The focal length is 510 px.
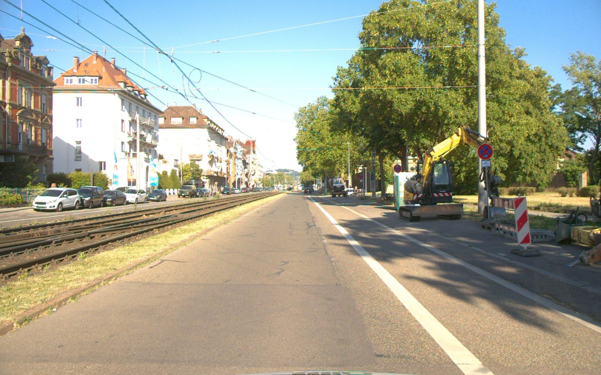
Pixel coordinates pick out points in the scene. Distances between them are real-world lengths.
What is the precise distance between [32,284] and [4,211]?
3457 centimetres

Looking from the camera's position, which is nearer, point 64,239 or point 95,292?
point 95,292

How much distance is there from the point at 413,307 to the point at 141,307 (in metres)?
3.52

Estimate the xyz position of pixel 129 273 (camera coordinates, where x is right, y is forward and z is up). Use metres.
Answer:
(-3.03, 8.67, -1.46)

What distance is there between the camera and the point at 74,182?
186 feet

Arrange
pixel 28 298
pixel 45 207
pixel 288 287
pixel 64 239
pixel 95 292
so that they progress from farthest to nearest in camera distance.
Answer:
pixel 45 207 > pixel 64 239 > pixel 288 287 > pixel 95 292 > pixel 28 298

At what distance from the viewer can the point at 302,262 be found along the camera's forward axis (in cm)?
1050

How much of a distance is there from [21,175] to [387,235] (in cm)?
3972

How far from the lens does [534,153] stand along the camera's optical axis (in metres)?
48.2

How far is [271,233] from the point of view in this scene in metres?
16.9

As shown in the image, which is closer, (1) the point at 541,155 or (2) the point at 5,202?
(2) the point at 5,202

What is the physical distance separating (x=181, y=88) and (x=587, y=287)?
1907 centimetres

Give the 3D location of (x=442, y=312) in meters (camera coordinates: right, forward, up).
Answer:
(1.80, 6.63, -1.61)

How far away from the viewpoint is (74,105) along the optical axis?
78.9 m

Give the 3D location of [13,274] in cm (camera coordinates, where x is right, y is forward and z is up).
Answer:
(-505, 876, -149)

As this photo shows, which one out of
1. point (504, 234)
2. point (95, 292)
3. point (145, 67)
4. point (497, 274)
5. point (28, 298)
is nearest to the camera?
point (28, 298)

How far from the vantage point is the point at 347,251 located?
1254 centimetres

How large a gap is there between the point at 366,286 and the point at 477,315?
2077 millimetres

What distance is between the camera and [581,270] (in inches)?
365

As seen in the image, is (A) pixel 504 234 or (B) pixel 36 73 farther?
(B) pixel 36 73

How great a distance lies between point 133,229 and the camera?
57.9ft

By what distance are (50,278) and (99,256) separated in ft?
12.2

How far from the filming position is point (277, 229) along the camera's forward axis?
59.7 ft
